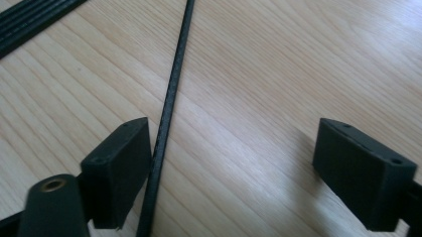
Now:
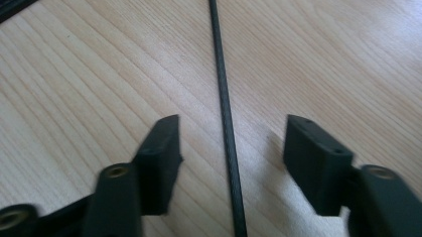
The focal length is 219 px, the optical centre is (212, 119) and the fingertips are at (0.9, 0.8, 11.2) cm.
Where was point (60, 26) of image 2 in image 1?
[69, 58]
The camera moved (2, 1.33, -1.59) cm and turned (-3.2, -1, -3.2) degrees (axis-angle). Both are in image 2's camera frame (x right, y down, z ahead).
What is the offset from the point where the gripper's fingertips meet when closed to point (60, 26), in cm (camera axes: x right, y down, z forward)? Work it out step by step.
Same point in image 1: (69, 58)
Lens distortion: small
Corrected for the turn = (69, 58) rotated by (3.2, 1, 3.2) degrees = (76, 37)
Parallax in x = 76 - 60 = 16 px
Pixels from centre = 76 - 212 = -136 px
Depth = (focal length · move right - pixels from centre · move ahead) / parallax = (219 · 2 - (-136) · (-1.59)) / 16 = (438 - 216.24) / 16 = 221.76 / 16 = 13.9 cm
Right of the camera = (x - centre x) · depth / focal length = (60 - 212) · 13.9 / 219 = -9.6 cm
Down from the camera = (y - centre y) · depth / focal length = (26 - 119) · 13.9 / 219 = -5.9 cm
From the fingertips = (right, down, depth) - fingertips = (-9.6, -5.9, 13.9) - (0.9, 0.8, 11.2) = (-10.5, -6.7, 2.7) cm
Is that point where the fingertips would close? no
